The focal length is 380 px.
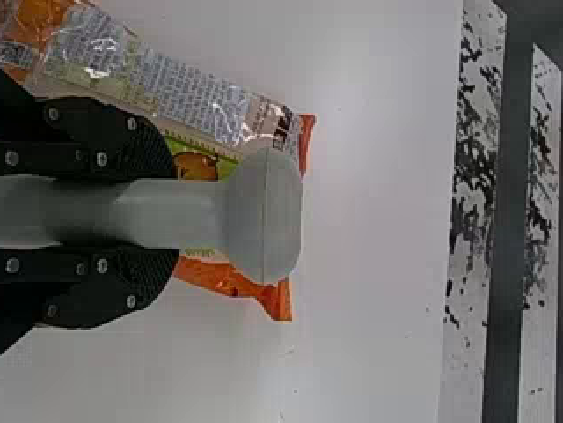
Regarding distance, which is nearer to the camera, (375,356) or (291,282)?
(291,282)

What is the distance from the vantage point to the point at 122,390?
26.1 centimetres

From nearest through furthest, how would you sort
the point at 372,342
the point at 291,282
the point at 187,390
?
1. the point at 187,390
2. the point at 291,282
3. the point at 372,342

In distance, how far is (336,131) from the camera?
0.385m

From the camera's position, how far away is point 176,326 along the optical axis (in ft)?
0.932

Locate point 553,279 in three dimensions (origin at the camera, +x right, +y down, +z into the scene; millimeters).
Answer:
(1611, 402, 2182)

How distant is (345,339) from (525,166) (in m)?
2.235

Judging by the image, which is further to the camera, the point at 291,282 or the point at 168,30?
the point at 291,282

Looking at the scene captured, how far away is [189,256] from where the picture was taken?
0.246 metres

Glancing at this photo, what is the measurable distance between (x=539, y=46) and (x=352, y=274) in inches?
109.22

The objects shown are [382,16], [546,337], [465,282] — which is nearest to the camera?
[382,16]

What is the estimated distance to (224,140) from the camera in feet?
0.792

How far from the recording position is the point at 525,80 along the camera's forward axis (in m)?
2.211

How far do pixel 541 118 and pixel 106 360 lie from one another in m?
2.742

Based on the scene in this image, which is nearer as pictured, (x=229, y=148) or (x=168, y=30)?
(x=229, y=148)

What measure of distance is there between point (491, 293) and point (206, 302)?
74.99 inches

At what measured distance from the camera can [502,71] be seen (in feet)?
6.798

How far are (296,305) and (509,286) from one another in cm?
198.1

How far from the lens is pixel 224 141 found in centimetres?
24.1

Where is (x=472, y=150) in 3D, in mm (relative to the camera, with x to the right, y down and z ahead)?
(941, -300, 1837)

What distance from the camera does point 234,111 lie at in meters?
0.249

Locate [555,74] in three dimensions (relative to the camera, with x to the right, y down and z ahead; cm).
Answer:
(182.3, -91.0, 244.4)

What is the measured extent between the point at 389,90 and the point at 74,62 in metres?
0.330
